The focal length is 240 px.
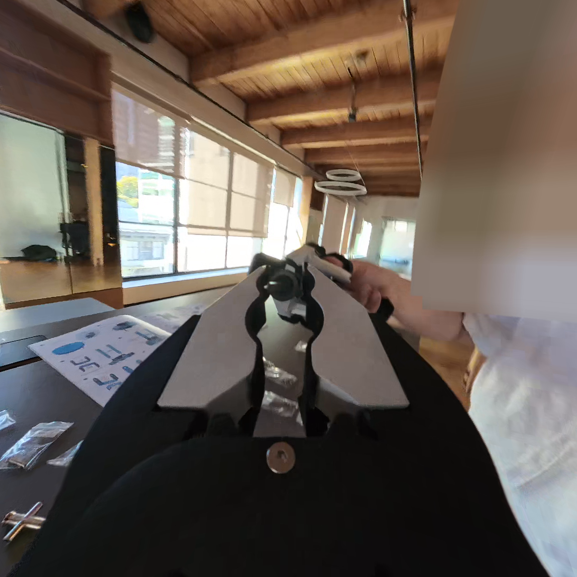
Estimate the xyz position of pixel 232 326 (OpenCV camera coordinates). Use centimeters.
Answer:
(-2.0, 1.4, 8.9)

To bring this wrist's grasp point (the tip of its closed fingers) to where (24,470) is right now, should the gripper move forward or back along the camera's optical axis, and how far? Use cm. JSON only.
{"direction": "forward", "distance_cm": 10.0}

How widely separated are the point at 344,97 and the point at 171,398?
14.990ft

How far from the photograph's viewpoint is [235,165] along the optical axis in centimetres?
480.0

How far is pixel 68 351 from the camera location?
461 millimetres

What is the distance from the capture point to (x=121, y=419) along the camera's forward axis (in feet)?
0.199

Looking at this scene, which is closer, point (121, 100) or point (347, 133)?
point (121, 100)

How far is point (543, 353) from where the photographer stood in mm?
227

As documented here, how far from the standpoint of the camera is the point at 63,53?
7.438 ft

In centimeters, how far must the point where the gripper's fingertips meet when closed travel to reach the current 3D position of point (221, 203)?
508.5

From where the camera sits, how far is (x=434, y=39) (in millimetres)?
2545

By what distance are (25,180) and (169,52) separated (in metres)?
2.441

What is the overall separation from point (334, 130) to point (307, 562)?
5.835 meters

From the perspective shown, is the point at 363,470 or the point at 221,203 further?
the point at 221,203

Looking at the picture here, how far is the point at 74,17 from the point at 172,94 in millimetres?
1076

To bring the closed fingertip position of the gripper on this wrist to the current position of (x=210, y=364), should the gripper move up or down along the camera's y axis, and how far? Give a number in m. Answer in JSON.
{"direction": "down", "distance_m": 0.038}

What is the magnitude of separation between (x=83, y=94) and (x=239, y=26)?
180.3 cm

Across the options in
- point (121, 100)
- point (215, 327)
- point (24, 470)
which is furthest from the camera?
point (121, 100)

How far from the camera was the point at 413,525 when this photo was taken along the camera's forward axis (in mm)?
41

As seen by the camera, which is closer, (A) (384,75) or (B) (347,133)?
(A) (384,75)

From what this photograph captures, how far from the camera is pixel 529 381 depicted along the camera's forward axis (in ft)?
0.755

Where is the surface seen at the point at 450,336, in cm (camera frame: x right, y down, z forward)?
(25.4, 7.5, 37.8)

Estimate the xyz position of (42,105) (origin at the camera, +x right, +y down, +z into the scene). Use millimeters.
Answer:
(-2237, -1661, 2202)

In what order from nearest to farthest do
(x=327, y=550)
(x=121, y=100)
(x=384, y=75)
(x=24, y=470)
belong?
(x=327, y=550) → (x=24, y=470) → (x=121, y=100) → (x=384, y=75)

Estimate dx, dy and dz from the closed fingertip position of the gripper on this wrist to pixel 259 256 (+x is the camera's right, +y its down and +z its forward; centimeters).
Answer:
(-4.0, -3.0, 18.8)

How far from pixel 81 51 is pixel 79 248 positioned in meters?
1.905

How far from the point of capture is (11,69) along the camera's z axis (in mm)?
2019
